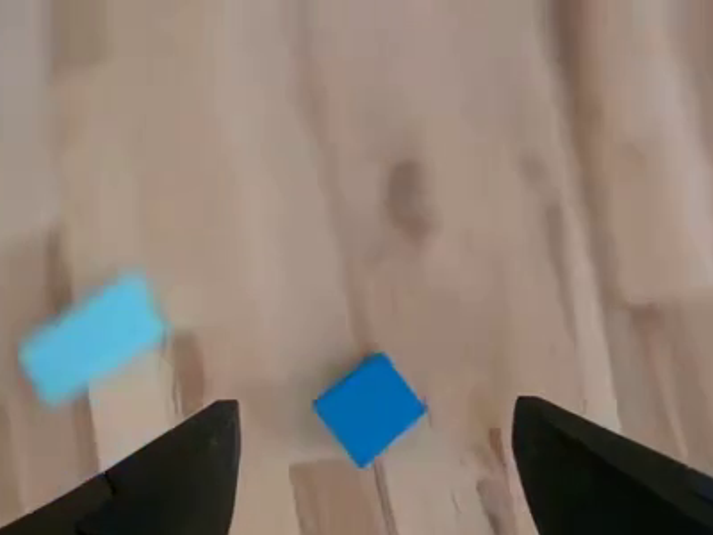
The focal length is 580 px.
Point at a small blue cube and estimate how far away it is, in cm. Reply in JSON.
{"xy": [369, 409], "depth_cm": 22.8}
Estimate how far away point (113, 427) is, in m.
0.261
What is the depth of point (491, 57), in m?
0.228
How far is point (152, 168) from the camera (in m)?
0.256
